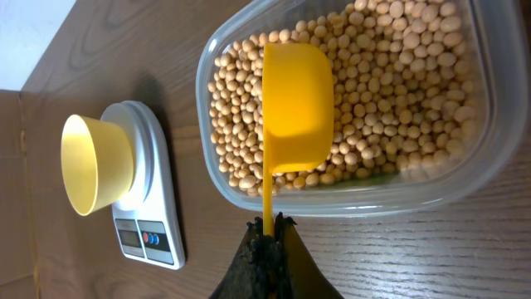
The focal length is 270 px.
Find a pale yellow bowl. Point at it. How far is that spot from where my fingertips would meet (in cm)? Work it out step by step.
Where the fingertips would meet: at (262, 247), depth: about 9.5 cm
Pale yellow bowl: at (96, 152), depth: about 28.0 cm
Forward = object depth - fingertip depth = 28.0 - 9.5 = 18.5 cm
Right of the fingertips: about -17.4 cm
Down from the fingertips: about -3.0 cm
Distance = sqrt(forward^2 + right^2 + down^2) = sqrt(18.5^2 + (-17.4)^2 + (-3.0)^2) = 25.6 cm
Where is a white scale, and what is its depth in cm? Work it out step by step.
Position in the image: (144, 214)
Edges: (126, 100), (153, 264)
Size in the image = sqrt((153 - 126)^2 + (264 - 100)^2) = 166 px
Real size: about 21.7 cm
Distance = focal length * real size / size in the image = 270 * 21.7 / 166 = 35.3 cm
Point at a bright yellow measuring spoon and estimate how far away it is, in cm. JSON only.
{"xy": [304, 133], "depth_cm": 11.3}
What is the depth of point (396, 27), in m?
0.13
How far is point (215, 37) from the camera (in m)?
0.17
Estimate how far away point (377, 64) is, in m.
0.14
